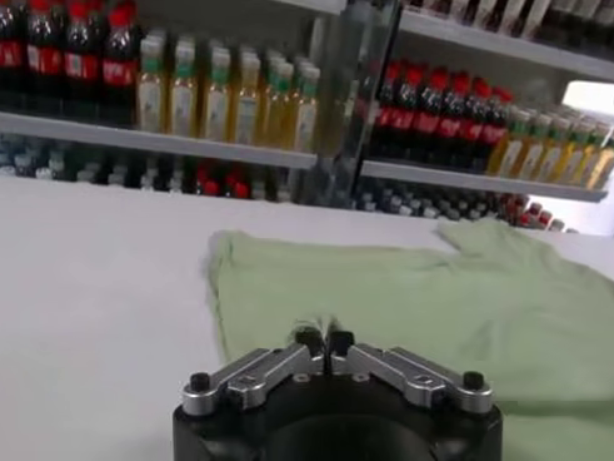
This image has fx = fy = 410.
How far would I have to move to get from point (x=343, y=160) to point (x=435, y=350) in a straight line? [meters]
~0.649 m.
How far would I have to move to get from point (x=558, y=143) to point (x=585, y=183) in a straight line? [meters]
~0.190 m.
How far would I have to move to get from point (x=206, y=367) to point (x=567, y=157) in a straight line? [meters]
~1.251 m.
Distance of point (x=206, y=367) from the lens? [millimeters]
~274 mm.
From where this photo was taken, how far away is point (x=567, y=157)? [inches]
~46.4 in.
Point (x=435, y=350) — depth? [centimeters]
~35.0 cm.
